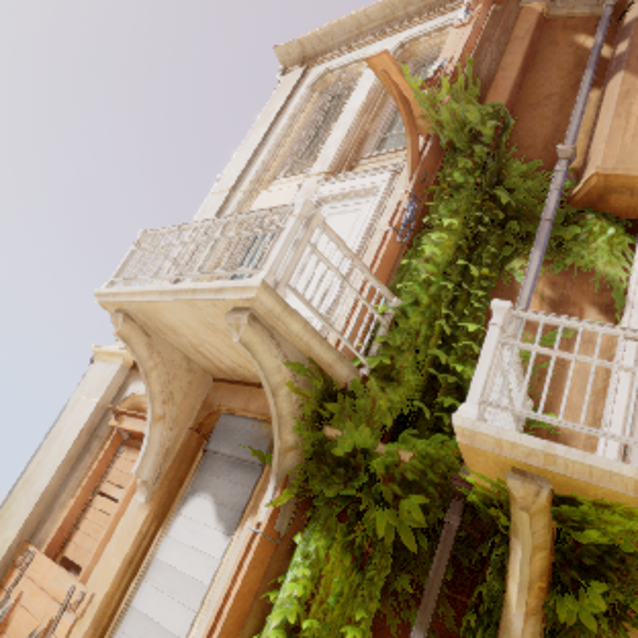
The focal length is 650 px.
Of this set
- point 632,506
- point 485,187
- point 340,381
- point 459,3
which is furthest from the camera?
point 459,3

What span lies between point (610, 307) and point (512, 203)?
1.77 m

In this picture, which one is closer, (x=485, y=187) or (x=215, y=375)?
(x=485, y=187)

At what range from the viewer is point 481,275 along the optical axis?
816cm

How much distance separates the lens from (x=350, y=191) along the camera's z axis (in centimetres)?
1015

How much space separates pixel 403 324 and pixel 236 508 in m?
2.92

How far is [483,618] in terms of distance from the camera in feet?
20.0

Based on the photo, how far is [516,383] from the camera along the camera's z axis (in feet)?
22.1

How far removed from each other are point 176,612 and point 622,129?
302 inches

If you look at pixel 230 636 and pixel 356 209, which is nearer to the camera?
pixel 230 636

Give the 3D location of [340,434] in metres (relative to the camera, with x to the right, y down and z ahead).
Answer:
(0.19, 1.13, 7.13)

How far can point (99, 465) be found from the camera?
1020 cm

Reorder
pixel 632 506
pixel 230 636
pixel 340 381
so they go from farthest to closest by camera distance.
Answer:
pixel 340 381 > pixel 230 636 > pixel 632 506

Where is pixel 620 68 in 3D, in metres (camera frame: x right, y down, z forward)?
(4.05, -3.43, 8.83)

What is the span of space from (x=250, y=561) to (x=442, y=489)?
1977 mm

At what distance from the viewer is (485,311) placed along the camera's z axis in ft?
26.2

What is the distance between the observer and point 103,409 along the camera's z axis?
35.7 feet

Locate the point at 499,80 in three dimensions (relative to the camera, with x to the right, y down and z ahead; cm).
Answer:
(269, -360, 964)

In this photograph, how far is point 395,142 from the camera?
11146mm

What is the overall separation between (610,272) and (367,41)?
7.85m

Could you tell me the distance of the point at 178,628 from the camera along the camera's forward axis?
7.61 m

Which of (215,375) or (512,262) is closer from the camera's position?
(512,262)

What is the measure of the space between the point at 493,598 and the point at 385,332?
2.84 m
